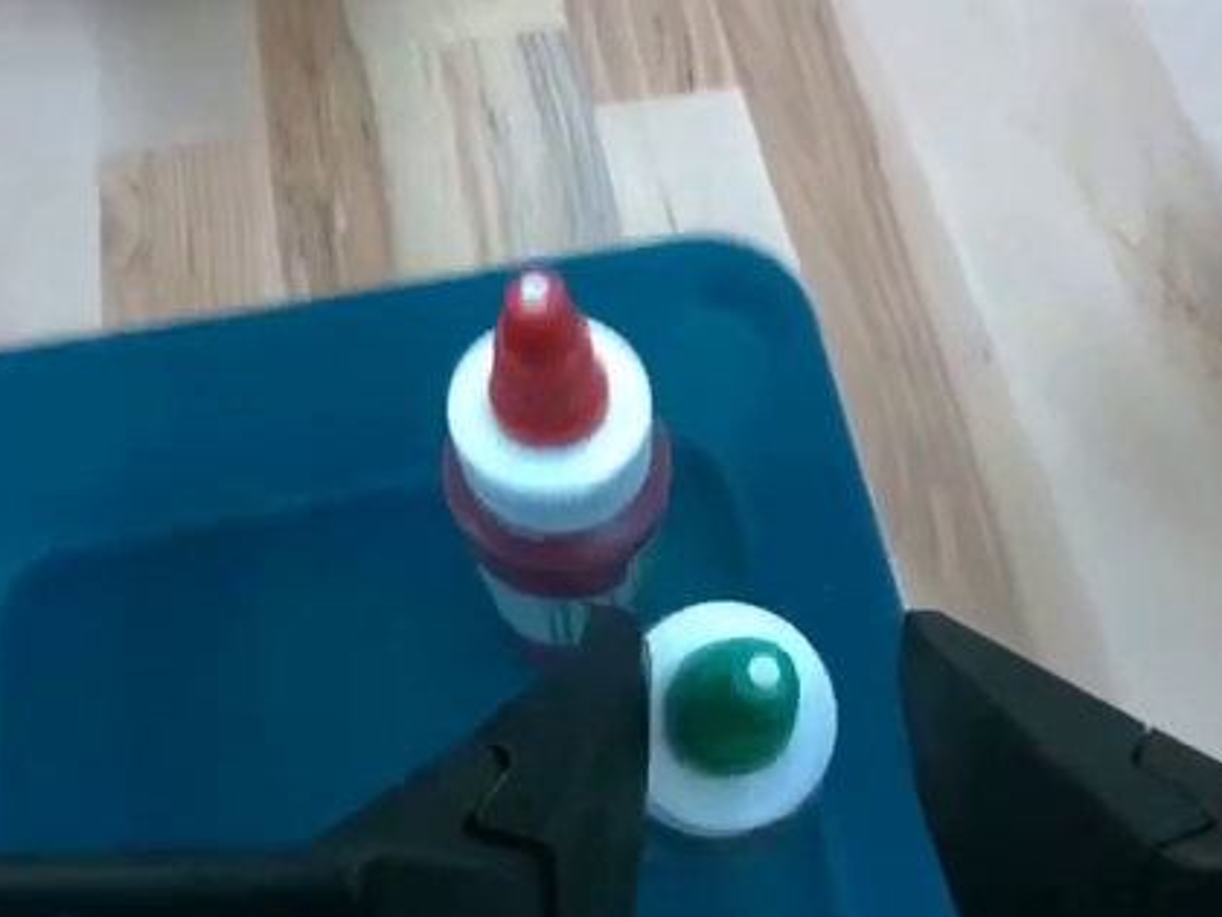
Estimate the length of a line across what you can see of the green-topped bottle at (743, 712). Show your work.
Real size ≈ 2.6 cm
Endpoints: (743, 604), (743, 831)
Apparent size = 831 − 604 = 227 px
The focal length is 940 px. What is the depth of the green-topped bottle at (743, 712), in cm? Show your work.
Depth = focal length × real size ÷ apparent size = 940 × 2.6 ÷ 227 = 10.8 cm
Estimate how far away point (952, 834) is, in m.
0.090
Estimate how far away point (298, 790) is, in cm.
19.5
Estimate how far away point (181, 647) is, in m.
0.203
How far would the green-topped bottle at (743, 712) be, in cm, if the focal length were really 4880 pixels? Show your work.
Depth = focal length × real size ÷ apparent size = 4880 × 2.6 ÷ 227 = 55.9 cm
